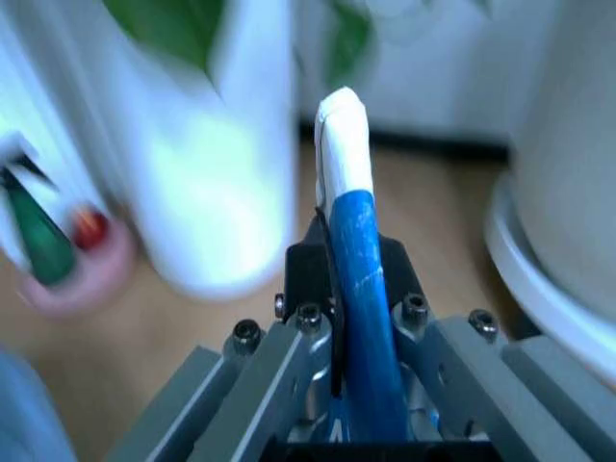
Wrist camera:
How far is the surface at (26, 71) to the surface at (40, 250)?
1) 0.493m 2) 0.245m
2
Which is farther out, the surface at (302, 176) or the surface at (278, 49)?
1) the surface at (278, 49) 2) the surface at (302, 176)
2
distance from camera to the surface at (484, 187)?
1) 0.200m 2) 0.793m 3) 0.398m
2
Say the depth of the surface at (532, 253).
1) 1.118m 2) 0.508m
2
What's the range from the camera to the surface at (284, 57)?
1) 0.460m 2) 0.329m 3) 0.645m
1
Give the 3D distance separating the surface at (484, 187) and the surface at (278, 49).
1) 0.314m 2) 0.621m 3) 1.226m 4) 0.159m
2
